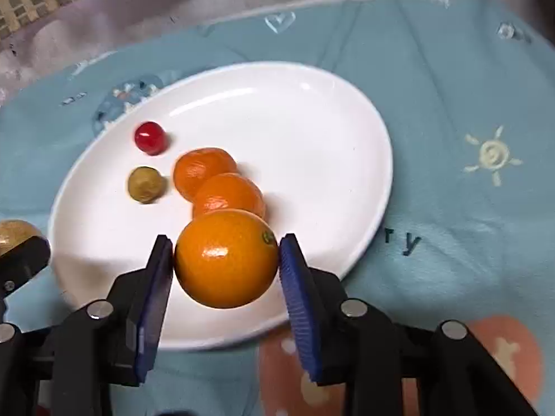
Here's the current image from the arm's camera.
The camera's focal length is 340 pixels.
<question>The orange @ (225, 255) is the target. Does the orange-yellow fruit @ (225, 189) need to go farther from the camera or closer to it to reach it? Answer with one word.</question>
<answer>closer</answer>
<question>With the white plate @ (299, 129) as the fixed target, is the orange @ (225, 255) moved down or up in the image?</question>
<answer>up</answer>
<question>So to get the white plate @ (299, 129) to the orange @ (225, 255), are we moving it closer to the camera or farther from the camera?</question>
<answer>closer</answer>
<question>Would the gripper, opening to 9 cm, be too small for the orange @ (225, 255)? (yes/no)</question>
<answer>No</answer>
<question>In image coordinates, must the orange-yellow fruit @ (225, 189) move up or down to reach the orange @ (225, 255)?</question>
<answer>down</answer>
